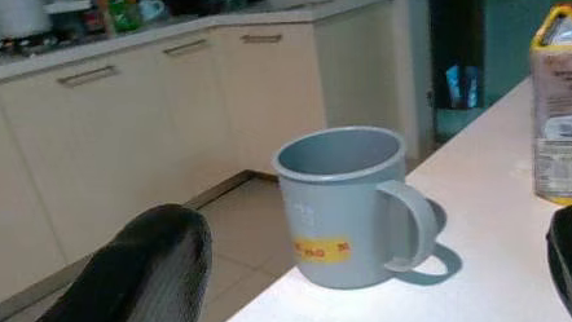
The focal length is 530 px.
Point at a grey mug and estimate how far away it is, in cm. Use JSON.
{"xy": [361, 225], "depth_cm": 29.5}
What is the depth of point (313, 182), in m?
0.286
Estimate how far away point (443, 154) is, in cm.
48.3
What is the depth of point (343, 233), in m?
0.296
